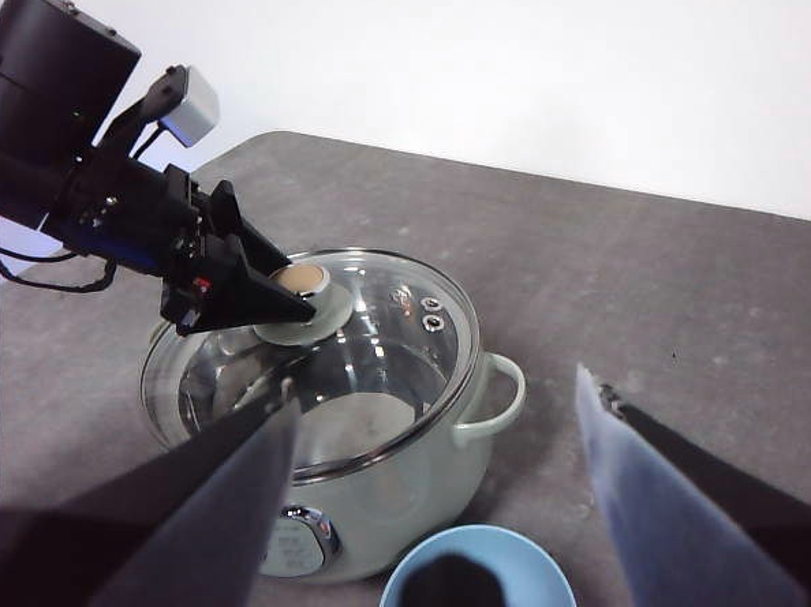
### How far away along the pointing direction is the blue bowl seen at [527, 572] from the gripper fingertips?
Estimated 19.0 centimeters.

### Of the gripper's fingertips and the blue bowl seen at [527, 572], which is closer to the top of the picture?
The gripper's fingertips are closer to the top edge than the blue bowl seen at [527, 572].

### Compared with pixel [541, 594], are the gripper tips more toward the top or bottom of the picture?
The gripper tips are closer to the top edge than pixel [541, 594].

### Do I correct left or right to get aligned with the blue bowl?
Right, that's it.

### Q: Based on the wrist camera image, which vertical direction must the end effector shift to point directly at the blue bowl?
Down, toward the blue bowl.

